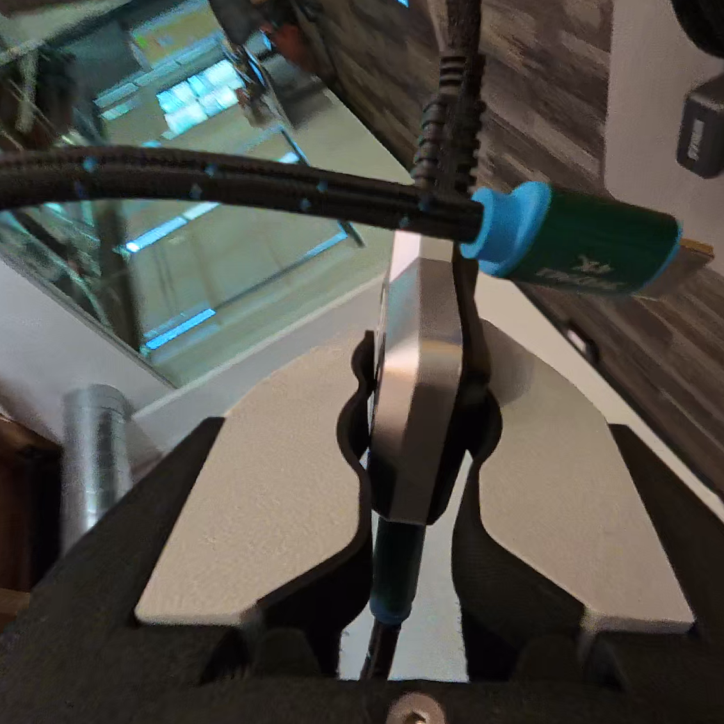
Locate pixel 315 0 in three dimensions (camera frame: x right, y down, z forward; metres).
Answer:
(-0.341, -3.178, 4.638)

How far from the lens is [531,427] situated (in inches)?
3.51

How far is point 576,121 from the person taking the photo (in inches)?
75.34

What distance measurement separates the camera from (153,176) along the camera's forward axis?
0.212ft

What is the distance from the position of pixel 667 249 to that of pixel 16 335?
3.393 meters

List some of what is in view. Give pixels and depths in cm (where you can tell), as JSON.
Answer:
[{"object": "braided black cable", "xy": [108, 176]}, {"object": "silver HDMI switch", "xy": [417, 415], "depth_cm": 8.5}, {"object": "green HDMI plug", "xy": [573, 242], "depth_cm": 6.9}]

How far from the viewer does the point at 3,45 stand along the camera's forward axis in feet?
17.764

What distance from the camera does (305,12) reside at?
492.4cm

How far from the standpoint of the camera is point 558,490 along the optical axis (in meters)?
0.077

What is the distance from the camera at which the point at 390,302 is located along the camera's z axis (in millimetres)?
102

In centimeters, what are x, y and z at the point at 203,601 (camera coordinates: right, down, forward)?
(-1.8, 3.0, 6.7)

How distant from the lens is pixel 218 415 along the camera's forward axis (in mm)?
3682
